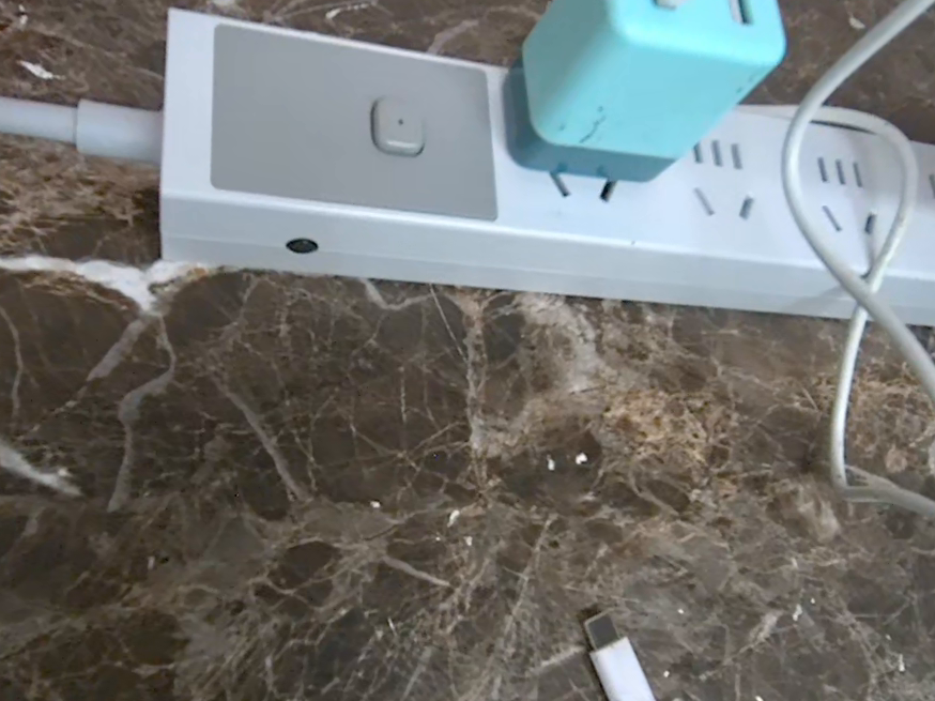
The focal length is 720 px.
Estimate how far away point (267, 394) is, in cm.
17.3
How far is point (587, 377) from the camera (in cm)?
19.9
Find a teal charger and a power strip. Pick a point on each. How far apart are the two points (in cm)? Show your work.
Teal charger: pixel (631, 76), depth: about 14.0 cm
Power strip: pixel (281, 192), depth: about 15.2 cm
Gap in the image plane: about 7.2 cm
Depth gap = 15.2 - 14.0 = 1.2 cm
Total distance = sqrt(gap in the image plane^2 + depth gap^2) = sqrt(7.2^2 + 1.2^2) = 7.3 cm
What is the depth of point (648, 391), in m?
0.20
